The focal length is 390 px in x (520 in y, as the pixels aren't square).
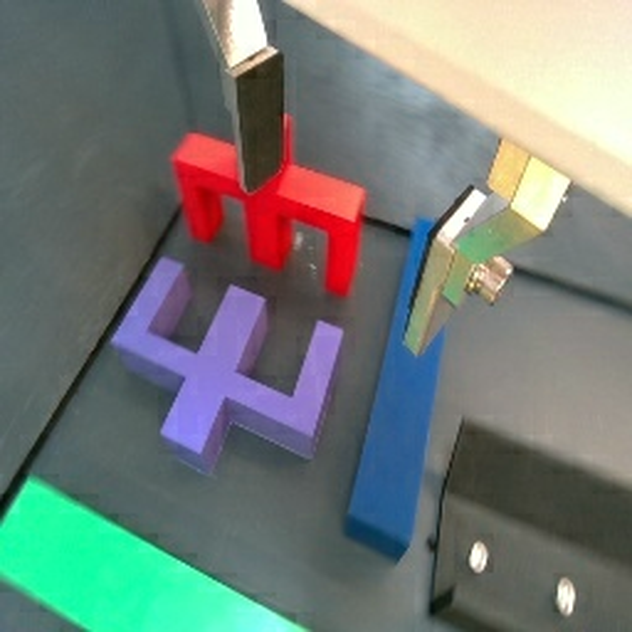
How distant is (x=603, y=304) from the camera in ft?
1.104

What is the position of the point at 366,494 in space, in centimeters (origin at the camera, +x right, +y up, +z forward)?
(3.4, -7.7, 22.5)

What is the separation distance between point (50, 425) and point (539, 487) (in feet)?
1.106

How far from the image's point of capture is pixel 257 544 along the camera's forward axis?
9.71 inches

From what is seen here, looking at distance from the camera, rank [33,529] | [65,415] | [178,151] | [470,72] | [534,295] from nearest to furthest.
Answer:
1. [470,72]
2. [33,529]
3. [65,415]
4. [178,151]
5. [534,295]

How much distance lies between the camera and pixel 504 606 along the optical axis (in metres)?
0.227

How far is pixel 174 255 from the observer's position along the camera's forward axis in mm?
356

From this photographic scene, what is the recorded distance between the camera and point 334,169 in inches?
15.01

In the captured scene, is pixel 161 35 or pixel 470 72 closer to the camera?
pixel 470 72

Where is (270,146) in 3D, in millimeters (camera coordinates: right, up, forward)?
(-15, 51, 153)

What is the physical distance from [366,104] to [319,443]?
0.238 meters

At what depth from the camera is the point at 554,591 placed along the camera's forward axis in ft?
0.759

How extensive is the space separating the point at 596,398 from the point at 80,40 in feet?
1.545

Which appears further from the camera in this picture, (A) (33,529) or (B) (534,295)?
(B) (534,295)

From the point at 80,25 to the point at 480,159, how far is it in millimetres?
355

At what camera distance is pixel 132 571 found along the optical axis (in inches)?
8.09

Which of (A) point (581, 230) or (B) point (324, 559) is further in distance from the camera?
(A) point (581, 230)

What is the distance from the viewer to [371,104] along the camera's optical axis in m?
0.360

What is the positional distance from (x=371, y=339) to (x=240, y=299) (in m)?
0.108

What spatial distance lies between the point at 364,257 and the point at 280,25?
7.40 inches

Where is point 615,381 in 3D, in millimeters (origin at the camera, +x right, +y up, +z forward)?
(243, -37, 302)

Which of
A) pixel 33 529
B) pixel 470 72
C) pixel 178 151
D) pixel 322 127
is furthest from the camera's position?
pixel 322 127

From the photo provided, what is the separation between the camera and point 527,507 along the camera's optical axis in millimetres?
245
